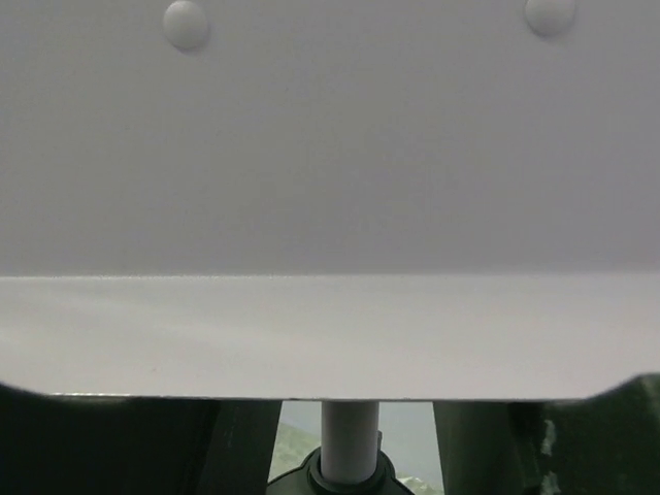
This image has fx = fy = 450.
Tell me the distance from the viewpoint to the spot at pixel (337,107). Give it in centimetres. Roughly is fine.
Around 9 cm.
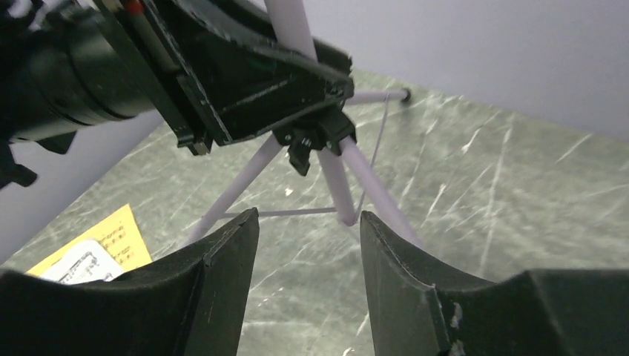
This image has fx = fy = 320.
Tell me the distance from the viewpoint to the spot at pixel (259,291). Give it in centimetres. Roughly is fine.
Around 38 cm.
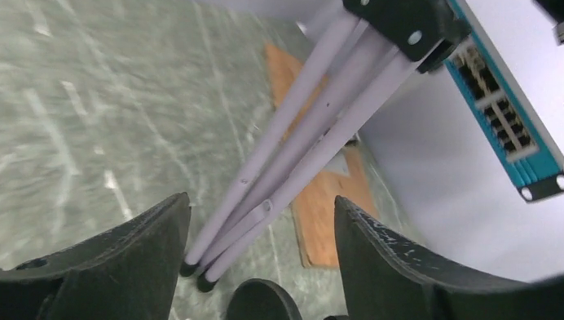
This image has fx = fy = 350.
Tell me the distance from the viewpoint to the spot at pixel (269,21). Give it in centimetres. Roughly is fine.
Around 78 cm.
